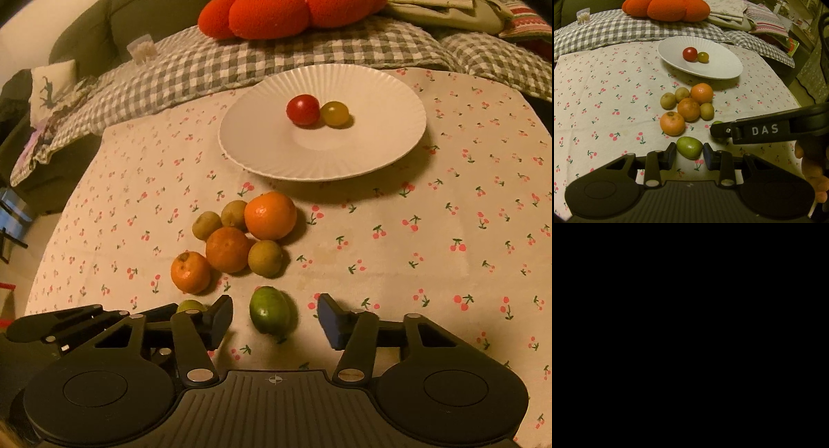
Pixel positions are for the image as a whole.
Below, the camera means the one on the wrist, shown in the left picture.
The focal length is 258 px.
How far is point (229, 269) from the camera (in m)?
0.198
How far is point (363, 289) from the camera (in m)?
0.175
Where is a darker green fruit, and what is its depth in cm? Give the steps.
Location: (272, 311)
Edges: (270, 286), (270, 334)
Size in pixels = 334 - 286 = 48 px
Real size: about 3.3 cm
Distance from the camera = focal length * real size / size in pixels = 258 * 3.3 / 48 = 17.7 cm
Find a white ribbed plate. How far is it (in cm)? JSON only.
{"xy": [379, 104], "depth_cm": 24.2}
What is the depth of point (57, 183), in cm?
70.4
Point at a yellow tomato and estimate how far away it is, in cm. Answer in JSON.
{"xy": [334, 112], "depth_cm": 24.6}
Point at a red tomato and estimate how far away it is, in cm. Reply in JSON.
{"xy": [302, 110], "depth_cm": 25.2}
